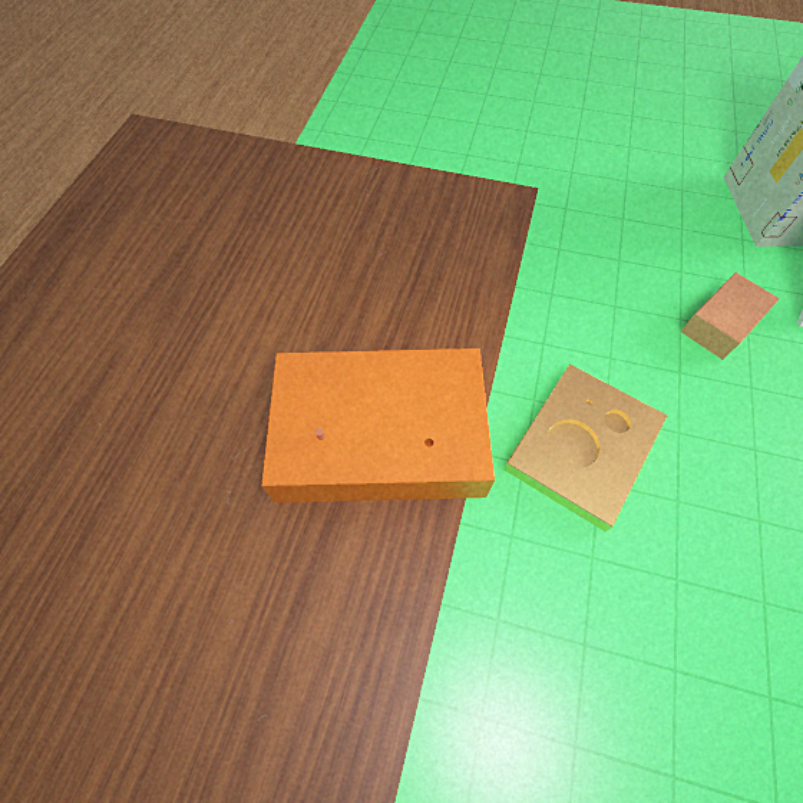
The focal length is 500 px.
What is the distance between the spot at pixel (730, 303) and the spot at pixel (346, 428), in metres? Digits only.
0.272
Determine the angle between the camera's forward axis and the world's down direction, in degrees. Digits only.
27
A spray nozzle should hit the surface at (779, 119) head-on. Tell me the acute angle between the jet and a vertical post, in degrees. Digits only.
90
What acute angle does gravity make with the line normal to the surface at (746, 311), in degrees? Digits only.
0
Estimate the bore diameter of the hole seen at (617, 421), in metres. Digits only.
0.016
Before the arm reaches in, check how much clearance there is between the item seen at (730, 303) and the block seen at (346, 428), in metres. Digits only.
0.152
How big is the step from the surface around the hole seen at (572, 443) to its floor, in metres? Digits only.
0.005
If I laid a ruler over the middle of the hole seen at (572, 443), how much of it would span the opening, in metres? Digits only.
0.032
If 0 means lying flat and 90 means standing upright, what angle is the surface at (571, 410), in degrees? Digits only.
0
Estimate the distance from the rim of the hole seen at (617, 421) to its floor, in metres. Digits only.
0.005
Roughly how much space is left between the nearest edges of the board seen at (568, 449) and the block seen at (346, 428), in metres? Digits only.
0.013
